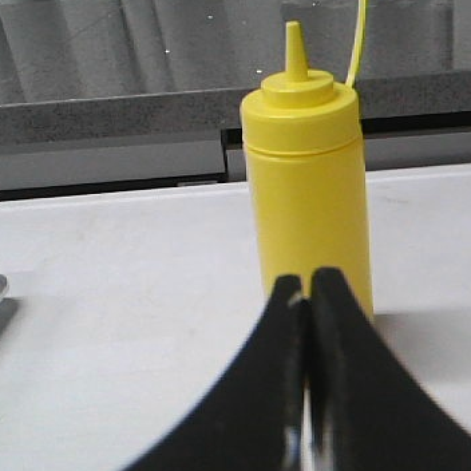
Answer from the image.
| fingertips → the bottle | 20.5 cm |
